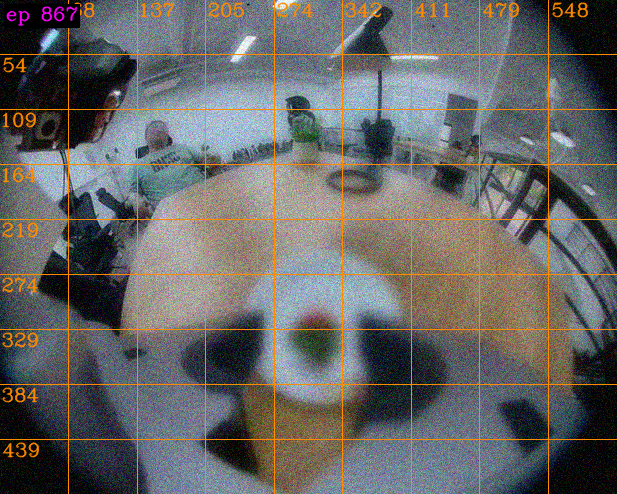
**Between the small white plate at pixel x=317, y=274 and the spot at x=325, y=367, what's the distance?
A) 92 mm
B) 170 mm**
A)

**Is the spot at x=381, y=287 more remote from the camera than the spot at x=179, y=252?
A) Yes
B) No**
B)

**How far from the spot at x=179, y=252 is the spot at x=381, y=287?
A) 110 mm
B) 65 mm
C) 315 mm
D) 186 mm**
C)

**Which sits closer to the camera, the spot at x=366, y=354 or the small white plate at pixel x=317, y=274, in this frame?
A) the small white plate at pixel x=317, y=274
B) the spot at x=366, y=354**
B)

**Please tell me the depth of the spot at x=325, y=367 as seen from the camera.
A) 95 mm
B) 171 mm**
A)

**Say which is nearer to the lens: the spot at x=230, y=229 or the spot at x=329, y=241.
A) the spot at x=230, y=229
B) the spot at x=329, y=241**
B)

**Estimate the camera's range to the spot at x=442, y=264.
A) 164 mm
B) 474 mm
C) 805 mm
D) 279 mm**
A)

